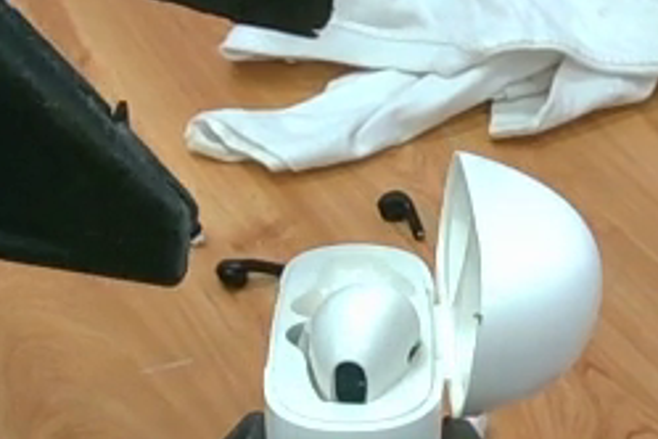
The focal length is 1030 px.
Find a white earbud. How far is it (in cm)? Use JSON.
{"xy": [363, 329], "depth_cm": 11.6}
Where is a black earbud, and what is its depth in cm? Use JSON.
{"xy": [397, 207], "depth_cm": 52.0}
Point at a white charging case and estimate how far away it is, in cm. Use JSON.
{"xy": [508, 308], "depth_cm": 10.9}
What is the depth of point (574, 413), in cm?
43.1
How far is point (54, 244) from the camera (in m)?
0.120
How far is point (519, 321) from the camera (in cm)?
10.9
